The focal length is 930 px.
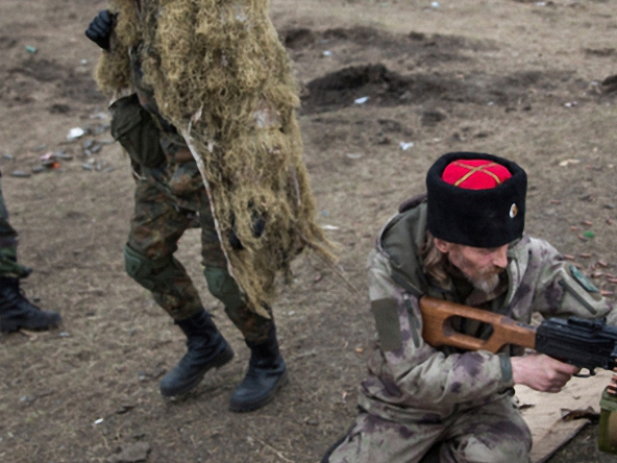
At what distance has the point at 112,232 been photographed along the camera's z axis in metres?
7.17

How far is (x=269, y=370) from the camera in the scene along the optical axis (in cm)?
474

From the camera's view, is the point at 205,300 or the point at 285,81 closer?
the point at 285,81

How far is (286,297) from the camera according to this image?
19.0 feet

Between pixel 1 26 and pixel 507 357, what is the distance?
10.9 m

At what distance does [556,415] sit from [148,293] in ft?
9.88

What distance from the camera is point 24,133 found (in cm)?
945

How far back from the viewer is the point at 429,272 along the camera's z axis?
3333 mm

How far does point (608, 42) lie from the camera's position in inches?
387

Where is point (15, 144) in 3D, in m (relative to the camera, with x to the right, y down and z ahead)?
(-2.77, -0.84, 9.25)

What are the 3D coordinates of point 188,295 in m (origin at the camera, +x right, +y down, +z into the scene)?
(-0.59, 0.31, 4.75)

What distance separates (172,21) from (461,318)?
180 cm

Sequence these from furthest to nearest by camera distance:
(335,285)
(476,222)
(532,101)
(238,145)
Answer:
(532,101) > (335,285) > (238,145) > (476,222)

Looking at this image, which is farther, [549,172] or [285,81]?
[549,172]

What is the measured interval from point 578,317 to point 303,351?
7.43 feet

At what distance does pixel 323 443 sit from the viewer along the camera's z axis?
14.6 feet

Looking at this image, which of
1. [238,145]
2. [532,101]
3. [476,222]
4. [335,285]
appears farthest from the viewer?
[532,101]

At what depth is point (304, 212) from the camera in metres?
4.42

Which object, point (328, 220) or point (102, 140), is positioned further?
point (102, 140)

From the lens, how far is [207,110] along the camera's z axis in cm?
419

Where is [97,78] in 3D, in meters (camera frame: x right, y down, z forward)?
(-1.01, -0.74, 4.62)

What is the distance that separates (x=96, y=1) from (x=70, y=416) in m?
9.43

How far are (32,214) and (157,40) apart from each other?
3884mm
